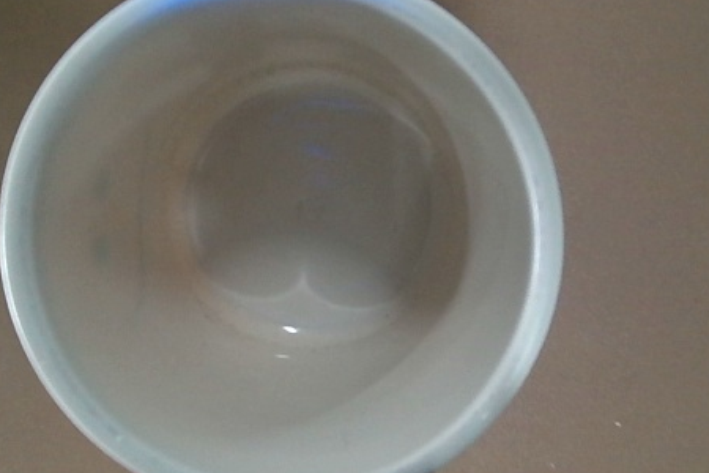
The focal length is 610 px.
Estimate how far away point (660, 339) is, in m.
0.195
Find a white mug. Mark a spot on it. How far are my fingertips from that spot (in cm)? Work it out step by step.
Where the fingertips would meet: at (336, 459), depth ~ 16.4 cm
White mug: at (281, 215), depth ~ 18.4 cm
Forward = object depth - fingertip depth = 18.4 - 16.4 = 2.0 cm
Right of the fingertips ~ -1.8 cm
Down from the fingertips ~ -6.6 cm
Distance = sqrt(forward**2 + right**2 + down**2) = sqrt(2.0**2 + (-1.8)**2 + (-6.6)**2) = 7.1 cm
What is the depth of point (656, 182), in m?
0.188
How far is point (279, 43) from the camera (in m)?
0.154
